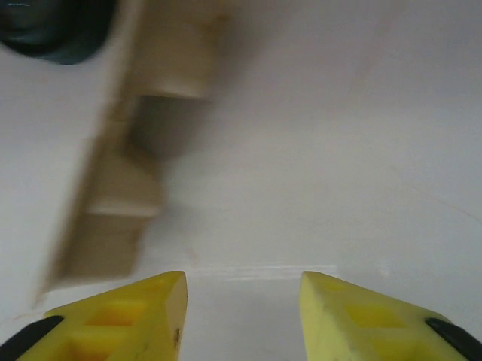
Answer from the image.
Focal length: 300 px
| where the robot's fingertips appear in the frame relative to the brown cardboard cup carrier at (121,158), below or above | Below |
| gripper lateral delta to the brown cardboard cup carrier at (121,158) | Left by 60 mm |
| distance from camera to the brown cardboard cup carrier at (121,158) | 146 mm |
